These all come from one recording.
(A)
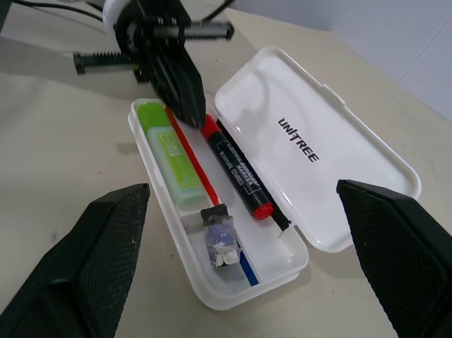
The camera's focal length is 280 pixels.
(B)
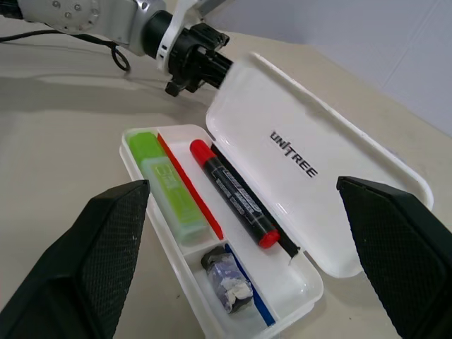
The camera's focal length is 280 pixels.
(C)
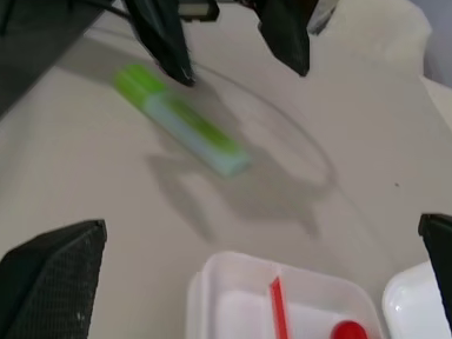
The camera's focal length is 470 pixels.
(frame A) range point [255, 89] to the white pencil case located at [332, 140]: 4 inches.
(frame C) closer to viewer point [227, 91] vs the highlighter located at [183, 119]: The highlighter located at [183, 119].
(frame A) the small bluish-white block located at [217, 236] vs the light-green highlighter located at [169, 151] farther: The light-green highlighter.
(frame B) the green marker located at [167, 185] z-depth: 9 inches.
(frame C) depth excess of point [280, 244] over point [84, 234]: 7 inches.
